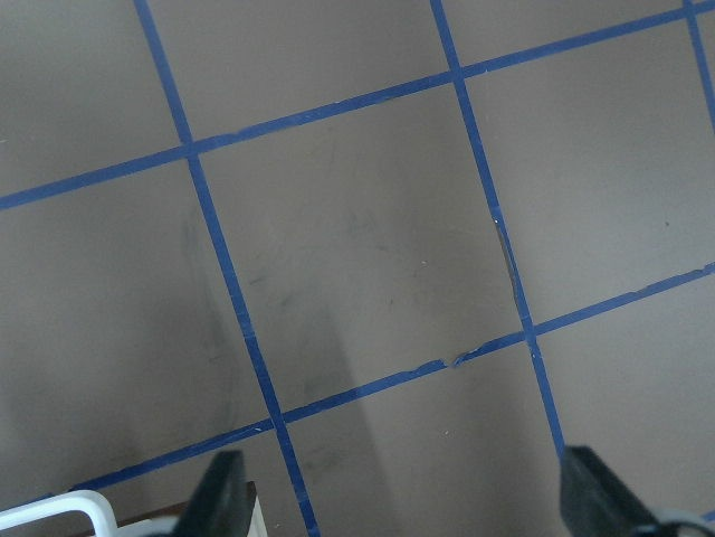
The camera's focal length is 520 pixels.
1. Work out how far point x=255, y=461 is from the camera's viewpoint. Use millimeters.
~451 mm
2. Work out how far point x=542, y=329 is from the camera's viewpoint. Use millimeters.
~484 mm
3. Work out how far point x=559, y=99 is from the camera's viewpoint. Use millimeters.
~471 mm
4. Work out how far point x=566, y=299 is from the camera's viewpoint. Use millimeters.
~485 mm
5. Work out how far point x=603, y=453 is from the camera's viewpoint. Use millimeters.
~502 mm
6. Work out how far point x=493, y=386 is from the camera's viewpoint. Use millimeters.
~480 mm
